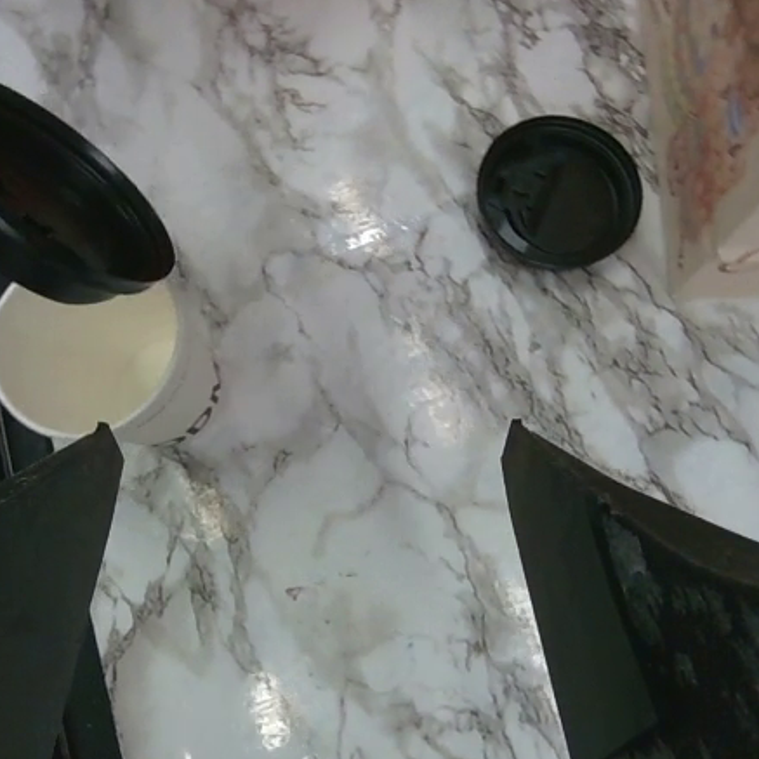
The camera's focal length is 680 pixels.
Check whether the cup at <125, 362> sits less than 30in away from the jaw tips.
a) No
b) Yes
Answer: b
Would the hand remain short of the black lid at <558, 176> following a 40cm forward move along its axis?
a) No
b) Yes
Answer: a
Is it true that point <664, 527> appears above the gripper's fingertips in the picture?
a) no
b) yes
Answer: a
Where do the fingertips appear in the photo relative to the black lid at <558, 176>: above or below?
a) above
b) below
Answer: b
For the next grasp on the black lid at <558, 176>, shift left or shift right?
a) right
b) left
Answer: a
